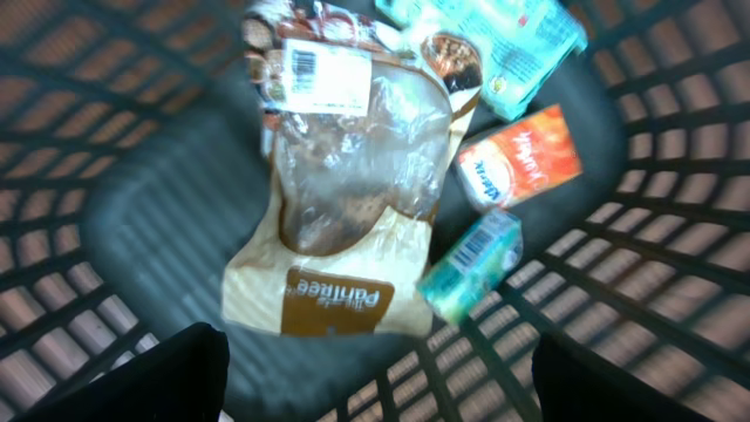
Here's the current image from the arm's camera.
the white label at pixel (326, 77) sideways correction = Left 2.9 cm
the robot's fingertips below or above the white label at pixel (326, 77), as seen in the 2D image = Below
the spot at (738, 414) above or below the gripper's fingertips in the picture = Below
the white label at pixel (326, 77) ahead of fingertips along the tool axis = 16.2 cm
